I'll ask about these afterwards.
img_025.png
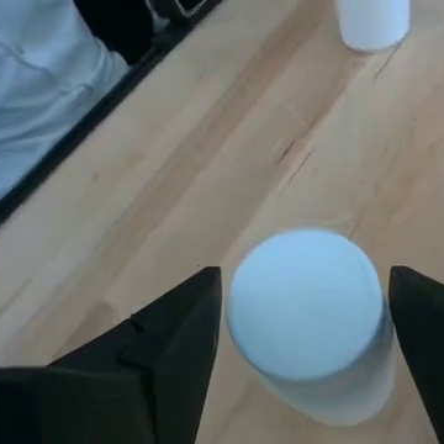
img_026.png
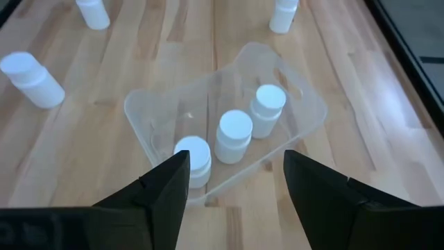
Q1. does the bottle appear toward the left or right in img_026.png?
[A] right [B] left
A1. B

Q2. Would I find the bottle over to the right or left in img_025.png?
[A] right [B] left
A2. A

